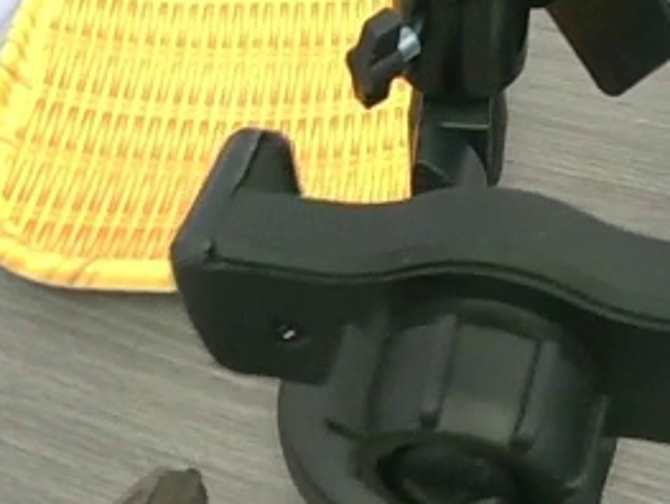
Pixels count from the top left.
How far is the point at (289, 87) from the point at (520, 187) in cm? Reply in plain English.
The straight-line distance between the point at (289, 87) and the point at (520, 187) is 10.5 centimetres.
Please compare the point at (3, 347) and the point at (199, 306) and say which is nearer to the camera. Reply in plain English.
Looking at the point at (3, 347) and the point at (199, 306), the camera sits closer to the point at (199, 306).
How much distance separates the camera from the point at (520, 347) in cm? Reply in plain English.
From the lens, the point at (520, 347) is about 10.3 centimetres away.
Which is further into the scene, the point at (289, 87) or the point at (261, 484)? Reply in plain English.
In this photo, of the point at (289, 87) and the point at (261, 484), the more distant one is the point at (289, 87).
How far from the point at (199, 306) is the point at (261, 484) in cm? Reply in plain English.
The point at (261, 484) and the point at (199, 306) are 21.0 centimetres apart.
